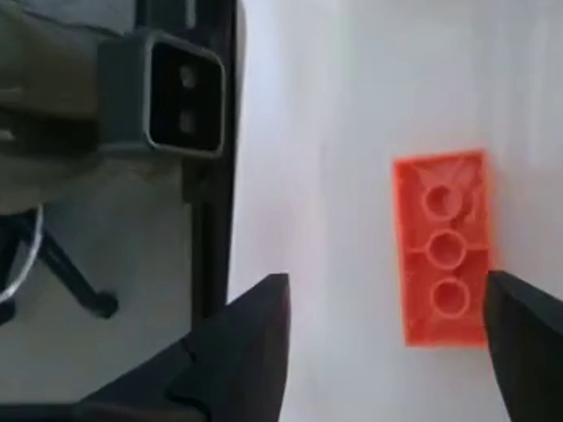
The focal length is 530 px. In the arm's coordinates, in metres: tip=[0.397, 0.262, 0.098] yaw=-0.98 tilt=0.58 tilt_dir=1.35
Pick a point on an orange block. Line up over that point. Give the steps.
Orange block: pixel (441, 186)
Spot straight below the gripper: (449, 273)
Error right in the image ≈ -0.003 m
Error up in the image ≈ 0.026 m
Image right, in the arm's axes = (cos(yaw), sin(yaw)) = (cos(-0.98), sin(-0.98)) = (0.557, -0.830)
Image up, in the arm's axes = (-sin(yaw), cos(yaw)) = (0.830, 0.557)
Move = error right × image right + error up × image up = -0.003 × (0.557, -0.830) + 0.026 × (0.830, 0.557) = (0.020, 0.017) m
Goal = tip + move = (0.397, 0.262) + (0.020, 0.017) = (0.417, 0.279) m
Length of the move = √(0.020² + 0.017²) = 0.026 m
Lined up already (within 0.02 m)? 0.026 ≥ 0.02, so no
